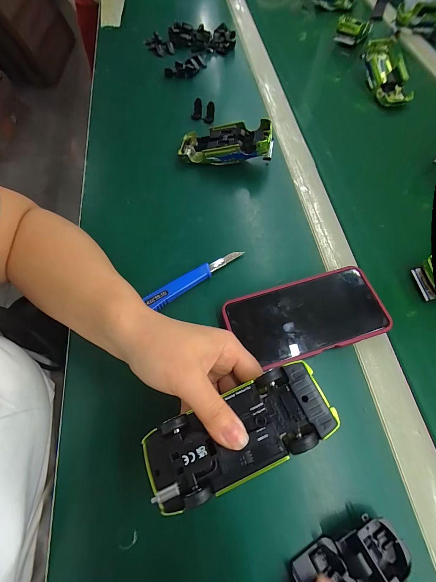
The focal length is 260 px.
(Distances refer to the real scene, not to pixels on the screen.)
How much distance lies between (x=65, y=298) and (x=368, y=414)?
29.3 centimetres

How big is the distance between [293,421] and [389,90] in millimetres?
589

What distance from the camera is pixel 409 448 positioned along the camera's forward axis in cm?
23.6

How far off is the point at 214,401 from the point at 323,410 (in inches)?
2.86

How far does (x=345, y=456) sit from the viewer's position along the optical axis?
23.3 centimetres

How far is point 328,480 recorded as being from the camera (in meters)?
0.227

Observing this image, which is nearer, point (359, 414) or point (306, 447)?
point (306, 447)

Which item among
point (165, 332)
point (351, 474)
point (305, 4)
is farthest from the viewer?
point (305, 4)

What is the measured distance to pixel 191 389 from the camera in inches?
6.62

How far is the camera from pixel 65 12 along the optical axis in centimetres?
157.4

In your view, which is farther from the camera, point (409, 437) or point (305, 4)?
point (305, 4)

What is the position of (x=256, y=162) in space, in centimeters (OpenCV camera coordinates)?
(5.7, -19.1, 38.8)

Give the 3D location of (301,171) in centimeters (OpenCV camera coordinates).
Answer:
(12.1, -17.3, 37.9)

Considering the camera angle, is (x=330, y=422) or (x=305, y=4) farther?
(x=305, y=4)

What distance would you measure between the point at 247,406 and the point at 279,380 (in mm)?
29

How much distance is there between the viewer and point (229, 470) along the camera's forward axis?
0.170 metres

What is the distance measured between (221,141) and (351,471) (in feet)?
1.327

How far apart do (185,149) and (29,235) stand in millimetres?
257

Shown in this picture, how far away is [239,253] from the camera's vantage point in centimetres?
32.0

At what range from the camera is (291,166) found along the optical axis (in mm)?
384

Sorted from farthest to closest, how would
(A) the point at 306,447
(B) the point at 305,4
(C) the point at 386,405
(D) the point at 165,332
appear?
(B) the point at 305,4
(C) the point at 386,405
(D) the point at 165,332
(A) the point at 306,447

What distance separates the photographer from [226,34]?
0.521 meters

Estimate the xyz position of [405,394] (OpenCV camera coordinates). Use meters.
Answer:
(0.183, 0.100, 0.256)
